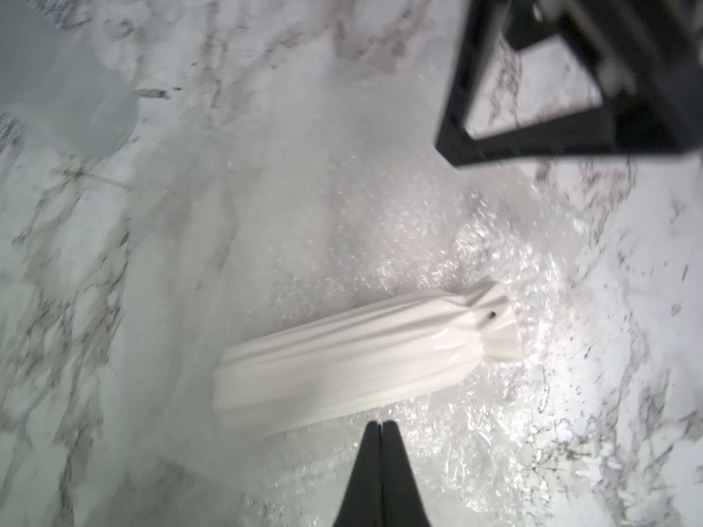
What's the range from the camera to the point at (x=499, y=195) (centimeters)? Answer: roughly 22.7 centimeters
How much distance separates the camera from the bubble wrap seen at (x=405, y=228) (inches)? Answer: roughly 9.3 inches
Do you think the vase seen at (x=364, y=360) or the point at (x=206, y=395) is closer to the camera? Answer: the vase seen at (x=364, y=360)
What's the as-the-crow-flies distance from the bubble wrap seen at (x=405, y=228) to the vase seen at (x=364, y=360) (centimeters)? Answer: roughly 10.7 centimeters
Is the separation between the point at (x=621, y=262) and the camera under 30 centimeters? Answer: yes
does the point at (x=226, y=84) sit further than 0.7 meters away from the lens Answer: no
